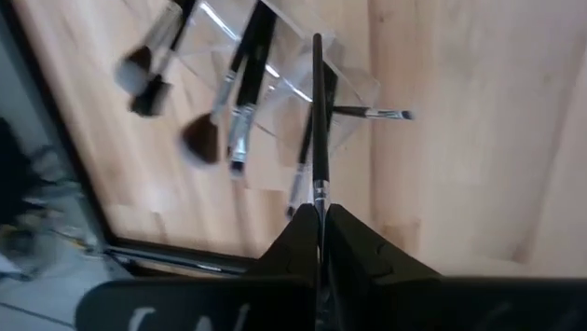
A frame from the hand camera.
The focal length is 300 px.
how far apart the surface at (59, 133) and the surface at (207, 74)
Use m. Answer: 0.241m
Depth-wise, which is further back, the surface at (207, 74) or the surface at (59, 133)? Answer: the surface at (59, 133)
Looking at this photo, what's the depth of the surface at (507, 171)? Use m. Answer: 0.243m
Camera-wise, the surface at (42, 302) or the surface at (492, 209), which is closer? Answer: the surface at (492, 209)
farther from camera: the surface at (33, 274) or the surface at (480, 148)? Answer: the surface at (33, 274)
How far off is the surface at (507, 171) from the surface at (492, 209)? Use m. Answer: 0.038m
